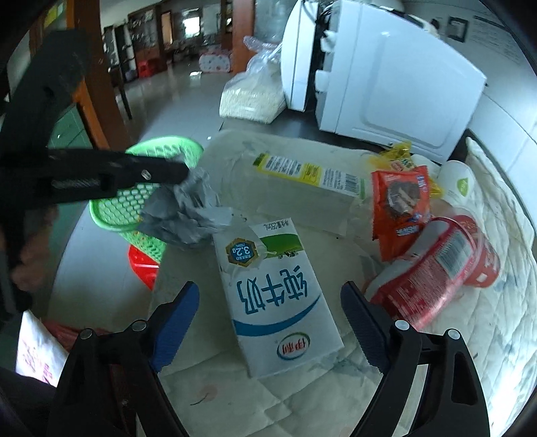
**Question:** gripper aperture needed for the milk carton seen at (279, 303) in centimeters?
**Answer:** 6.2

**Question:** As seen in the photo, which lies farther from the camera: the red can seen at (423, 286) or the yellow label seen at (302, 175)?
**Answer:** yellow label

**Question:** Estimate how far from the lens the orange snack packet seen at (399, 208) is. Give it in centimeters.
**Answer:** 16.2

